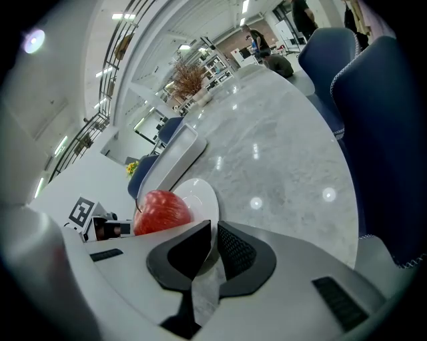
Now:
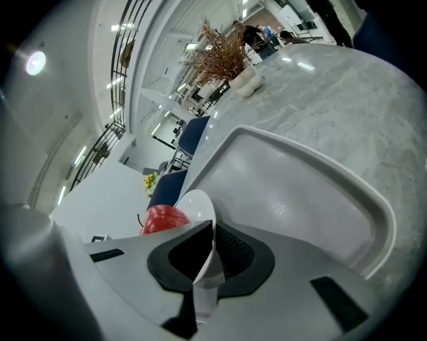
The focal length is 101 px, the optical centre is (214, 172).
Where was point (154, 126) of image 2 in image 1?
[137, 120]
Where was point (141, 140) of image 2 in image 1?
[123, 134]
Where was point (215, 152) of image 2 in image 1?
[174, 135]
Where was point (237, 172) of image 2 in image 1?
[180, 142]
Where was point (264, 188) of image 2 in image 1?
[184, 144]
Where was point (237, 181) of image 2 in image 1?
[178, 145]
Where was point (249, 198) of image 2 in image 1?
[179, 148]
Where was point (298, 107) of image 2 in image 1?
[210, 113]
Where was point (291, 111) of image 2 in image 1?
[208, 115]
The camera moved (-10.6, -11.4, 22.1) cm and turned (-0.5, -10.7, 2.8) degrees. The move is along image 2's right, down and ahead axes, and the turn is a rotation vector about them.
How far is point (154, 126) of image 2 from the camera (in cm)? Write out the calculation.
Match in image 1: (137, 120)
Lens distortion: too large to triangulate
Estimated depth ≈ 494.0 cm
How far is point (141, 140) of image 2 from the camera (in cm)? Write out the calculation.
Match in image 1: (123, 134)
Lens distortion: too large to triangulate
Estimated depth ≈ 434.0 cm
